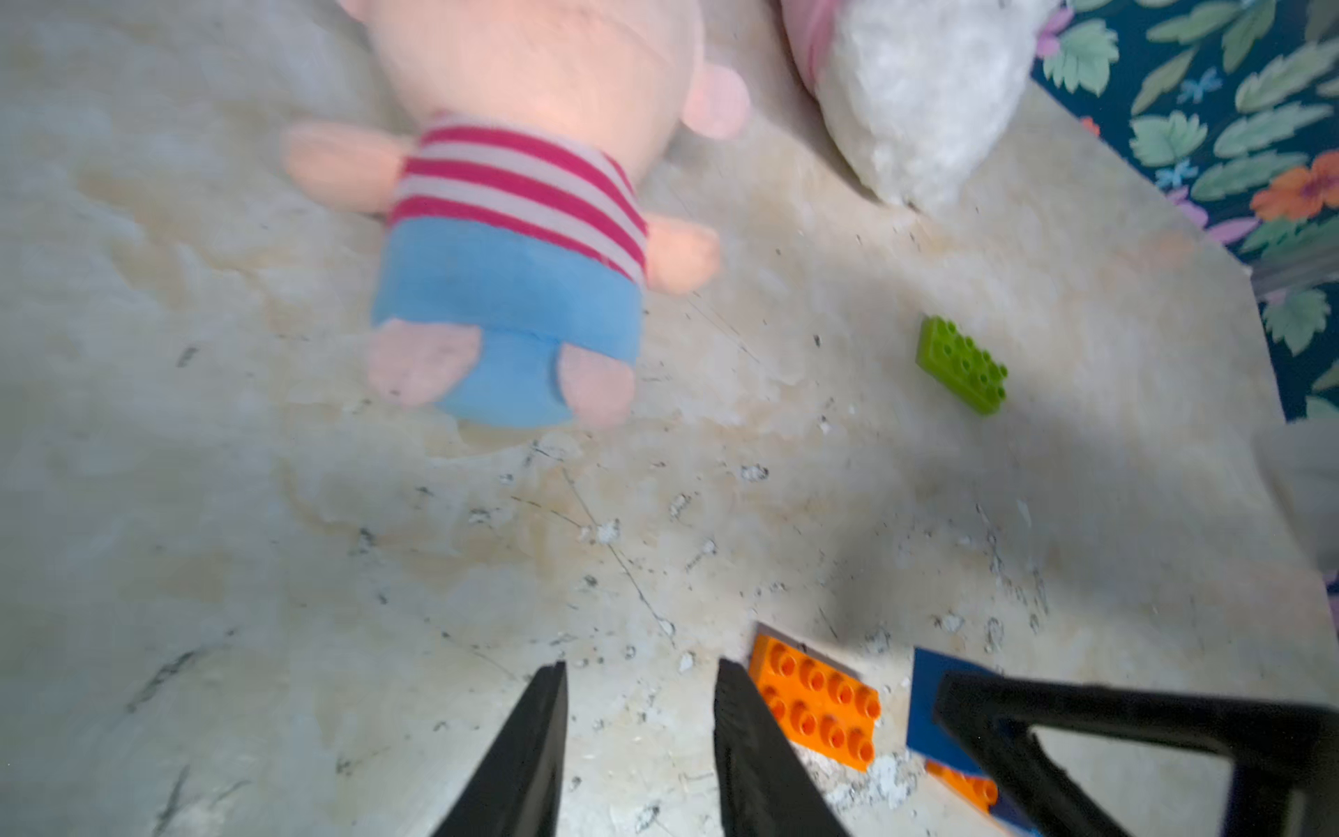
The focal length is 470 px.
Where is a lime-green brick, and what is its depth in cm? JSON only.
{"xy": [950, 356], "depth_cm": 28.0}
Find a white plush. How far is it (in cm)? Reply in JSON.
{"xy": [923, 79], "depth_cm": 21.6}
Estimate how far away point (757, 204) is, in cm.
26.4
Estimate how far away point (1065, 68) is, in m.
0.448
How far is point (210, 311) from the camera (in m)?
0.154
